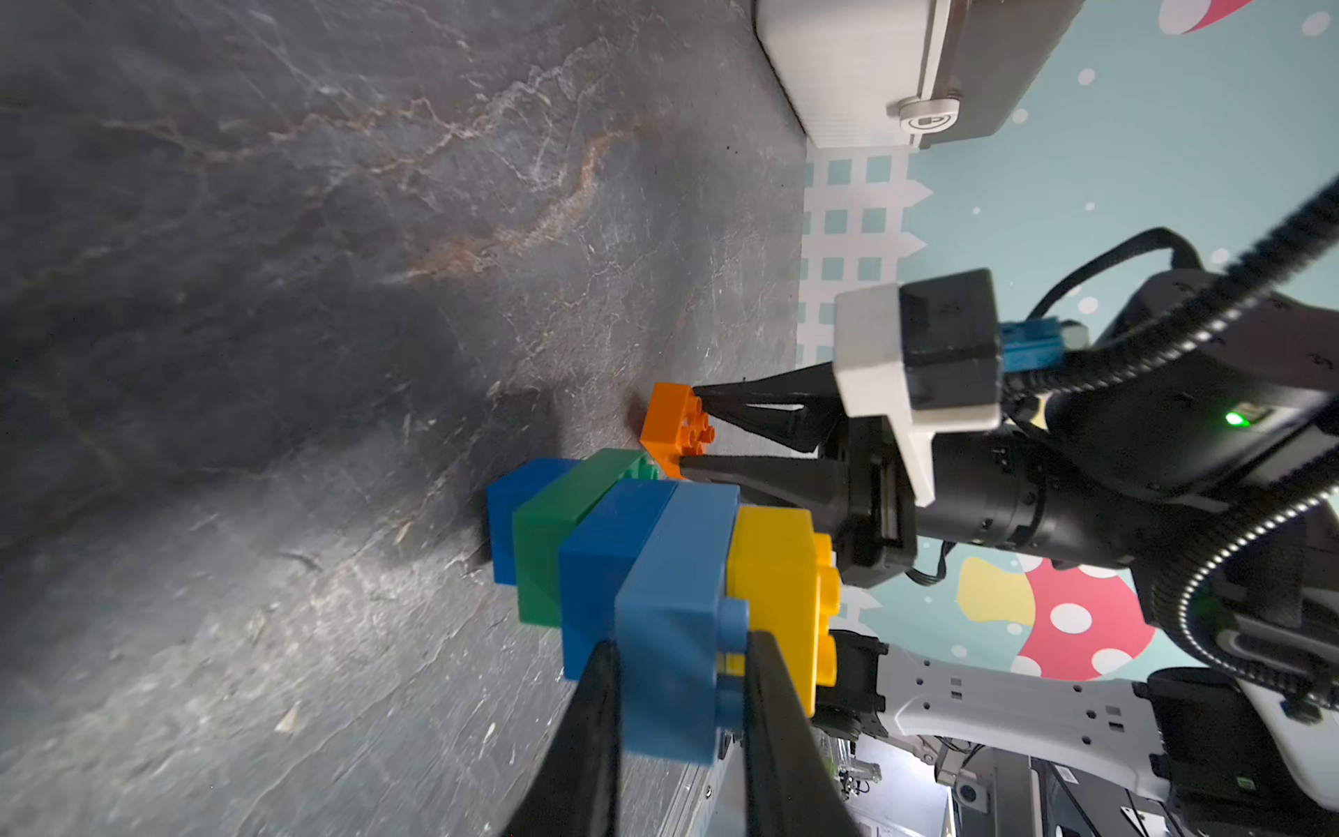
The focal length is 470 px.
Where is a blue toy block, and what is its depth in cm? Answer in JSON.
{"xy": [602, 547], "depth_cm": 11.1}
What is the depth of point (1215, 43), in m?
0.471
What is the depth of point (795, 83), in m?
0.426
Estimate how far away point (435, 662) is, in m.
0.141
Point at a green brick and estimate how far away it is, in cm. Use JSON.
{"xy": [560, 507], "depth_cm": 13.0}
